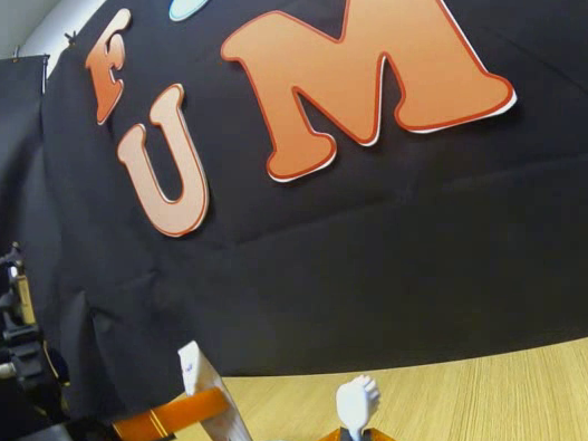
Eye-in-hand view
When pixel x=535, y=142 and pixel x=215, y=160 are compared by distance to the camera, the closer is pixel x=535, y=142.
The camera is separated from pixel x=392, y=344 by 50.9 cm.
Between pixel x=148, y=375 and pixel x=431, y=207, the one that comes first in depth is pixel x=431, y=207.
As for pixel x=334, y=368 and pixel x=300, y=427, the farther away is pixel x=334, y=368.
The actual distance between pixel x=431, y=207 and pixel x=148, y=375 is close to 77.9 cm.
